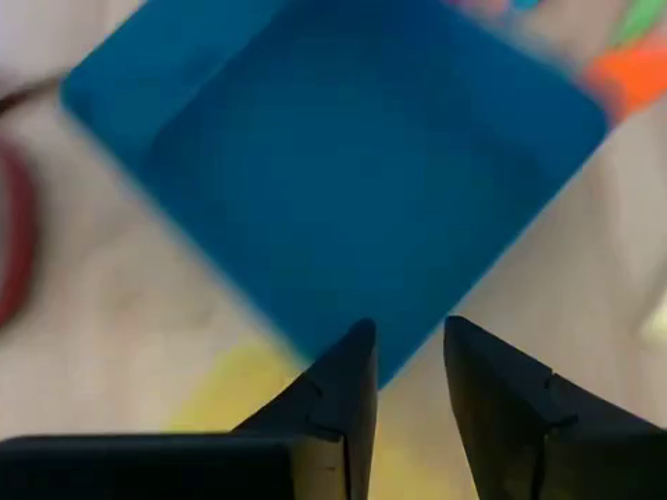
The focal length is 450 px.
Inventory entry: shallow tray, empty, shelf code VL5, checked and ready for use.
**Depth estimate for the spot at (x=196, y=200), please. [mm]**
301 mm

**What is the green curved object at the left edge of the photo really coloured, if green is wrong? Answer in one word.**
Red

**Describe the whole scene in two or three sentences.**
An empty blue-teal tray with rounded corners sits at an angle on a pale, wood-like surface, with a dark gripper reaching in from the bottom of the view. Blurry, brightly coloured items are partly visible around it, including something yellow below the tray and something orange near the top right. The picture is out of focus, so most of the surrounding items are hard to identify.

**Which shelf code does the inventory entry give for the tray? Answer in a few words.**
Shelf code VL5

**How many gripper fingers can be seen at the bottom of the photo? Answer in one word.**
Two

